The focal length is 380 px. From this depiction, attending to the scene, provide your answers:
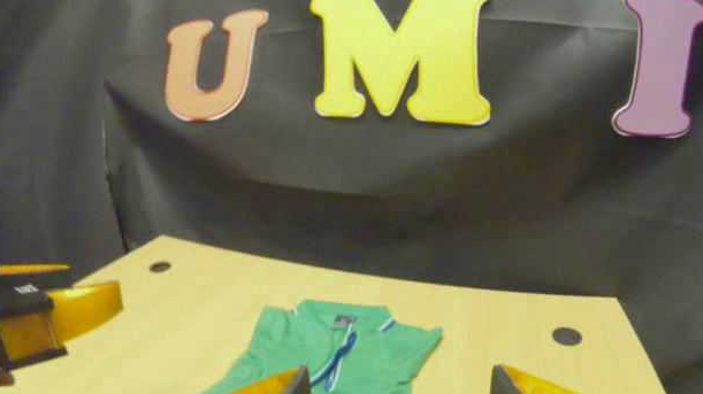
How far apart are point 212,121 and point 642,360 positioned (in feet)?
3.360

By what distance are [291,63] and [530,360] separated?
759mm

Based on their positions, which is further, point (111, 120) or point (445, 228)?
point (111, 120)

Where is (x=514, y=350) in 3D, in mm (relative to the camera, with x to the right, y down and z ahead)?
(242, 267, 474)

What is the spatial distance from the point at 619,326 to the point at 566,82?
0.493 m

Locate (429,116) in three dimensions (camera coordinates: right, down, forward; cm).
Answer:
(13.6, -16.3, 63.0)

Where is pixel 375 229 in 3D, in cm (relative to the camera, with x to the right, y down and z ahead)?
(4.9, 7.5, 75.4)

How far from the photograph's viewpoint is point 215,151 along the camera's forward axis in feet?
2.749

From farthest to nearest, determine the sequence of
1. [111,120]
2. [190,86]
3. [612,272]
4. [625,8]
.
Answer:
[111,120]
[190,86]
[612,272]
[625,8]

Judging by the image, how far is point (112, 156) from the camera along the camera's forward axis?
94.2cm

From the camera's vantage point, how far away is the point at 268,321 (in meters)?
0.562

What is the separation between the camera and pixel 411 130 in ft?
2.149

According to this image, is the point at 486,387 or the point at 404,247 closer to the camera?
the point at 486,387

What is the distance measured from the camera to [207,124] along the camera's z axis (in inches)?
32.57

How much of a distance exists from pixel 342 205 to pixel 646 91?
628 mm

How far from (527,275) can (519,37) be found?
0.506 metres

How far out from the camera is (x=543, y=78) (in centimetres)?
51.4

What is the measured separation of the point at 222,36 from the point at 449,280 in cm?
81.5

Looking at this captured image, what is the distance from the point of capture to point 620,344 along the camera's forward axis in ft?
1.437

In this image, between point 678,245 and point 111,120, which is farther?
point 111,120

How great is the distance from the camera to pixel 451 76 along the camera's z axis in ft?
1.927

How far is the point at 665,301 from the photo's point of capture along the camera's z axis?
479mm

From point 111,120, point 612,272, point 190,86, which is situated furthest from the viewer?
point 111,120
